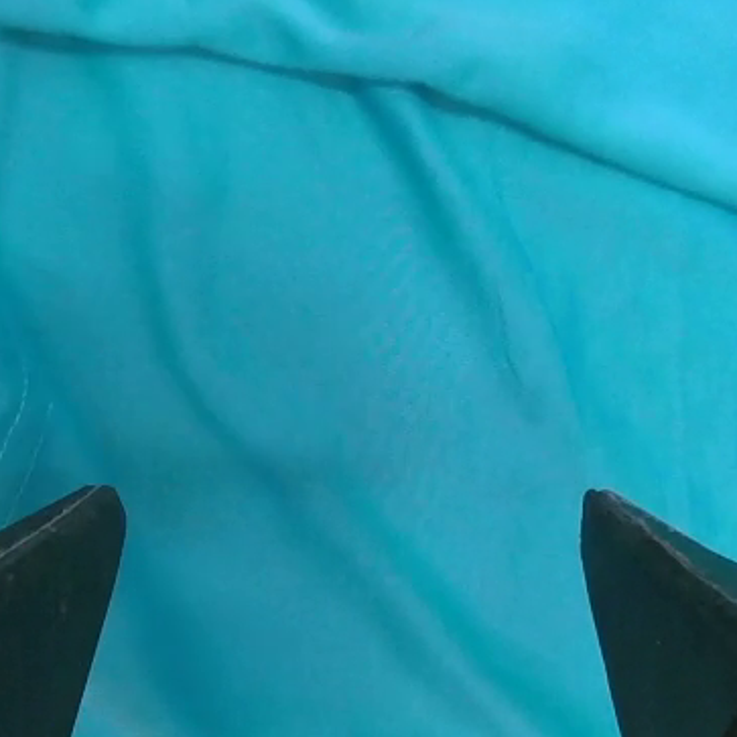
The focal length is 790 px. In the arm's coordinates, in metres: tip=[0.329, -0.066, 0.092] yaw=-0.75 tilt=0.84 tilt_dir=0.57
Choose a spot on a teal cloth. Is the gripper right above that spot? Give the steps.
Teal cloth: pixel (372, 218)
Spot straight below the gripper: (285, 455)
Offset right in the image ≈ 0.025 m
Offset up in the image ≈ 0.067 m
Image right, in the arm's axes = (cos(yaw), sin(yaw)) = (cos(-0.75), sin(-0.75)) = (0.732, -0.682)
Image up, in the arm's axes = (-sin(yaw), cos(yaw)) = (0.682, 0.732)
Move = offset right × image right + offset up × image up = 0.025 × (0.732, -0.682) + 0.067 × (0.682, 0.732) = (0.064, 0.032) m
New position = tip + move = (0.329, -0.066) + (0.064, 0.032) = (0.393, -0.034) m
Distance to move = √(0.064² + 0.032²) = 0.072 m
Lined up (within 0.02 m)? 0.072 ≥ 0.02, so no
